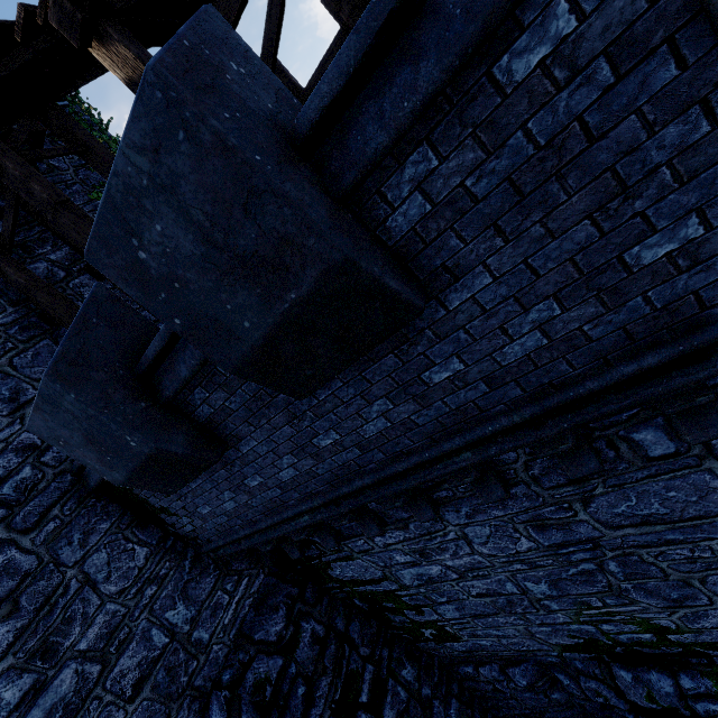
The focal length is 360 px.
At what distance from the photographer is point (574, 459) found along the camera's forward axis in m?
3.47

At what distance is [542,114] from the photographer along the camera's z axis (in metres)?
1.74

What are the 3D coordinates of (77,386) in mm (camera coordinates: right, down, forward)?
(-2686, 263, 3432)

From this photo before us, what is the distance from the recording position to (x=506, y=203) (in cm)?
201

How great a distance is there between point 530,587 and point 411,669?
4.21m

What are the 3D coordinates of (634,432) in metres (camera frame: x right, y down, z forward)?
(2.54, 0.68, 3.31)

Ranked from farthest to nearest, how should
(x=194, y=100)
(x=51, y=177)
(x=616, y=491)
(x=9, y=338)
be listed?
(x=51, y=177)
(x=9, y=338)
(x=616, y=491)
(x=194, y=100)

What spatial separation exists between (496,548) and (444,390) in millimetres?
3393

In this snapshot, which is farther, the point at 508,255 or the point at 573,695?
the point at 573,695

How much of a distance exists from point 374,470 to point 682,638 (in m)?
5.59

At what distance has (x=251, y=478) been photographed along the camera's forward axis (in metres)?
4.51

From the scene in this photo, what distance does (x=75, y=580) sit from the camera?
542 centimetres

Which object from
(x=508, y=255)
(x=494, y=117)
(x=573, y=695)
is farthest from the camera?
(x=573, y=695)

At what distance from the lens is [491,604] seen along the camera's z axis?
6055 millimetres

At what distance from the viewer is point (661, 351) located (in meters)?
2.25

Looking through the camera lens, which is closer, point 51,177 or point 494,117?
point 494,117

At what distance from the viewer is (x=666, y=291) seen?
207 cm

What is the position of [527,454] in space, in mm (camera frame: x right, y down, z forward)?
(1788, 1016, 3803)

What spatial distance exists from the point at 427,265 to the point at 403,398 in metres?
1.21

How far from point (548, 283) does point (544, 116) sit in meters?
0.89

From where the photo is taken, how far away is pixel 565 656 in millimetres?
6586

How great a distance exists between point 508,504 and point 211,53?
4.97m
